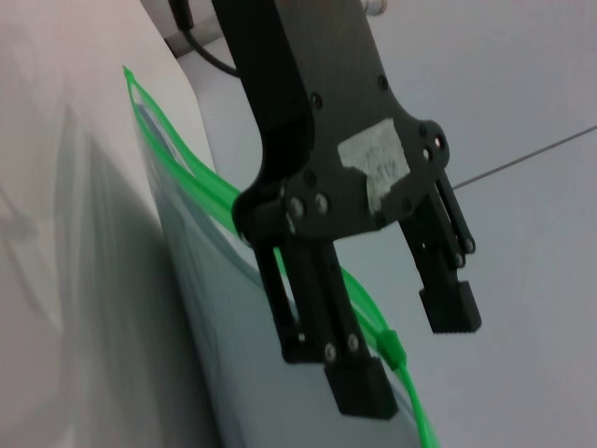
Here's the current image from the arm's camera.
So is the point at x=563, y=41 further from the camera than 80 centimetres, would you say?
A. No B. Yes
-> A
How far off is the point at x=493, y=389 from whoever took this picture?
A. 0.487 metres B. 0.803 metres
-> A
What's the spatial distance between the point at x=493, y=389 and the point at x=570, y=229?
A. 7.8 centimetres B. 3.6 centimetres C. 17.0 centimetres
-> C
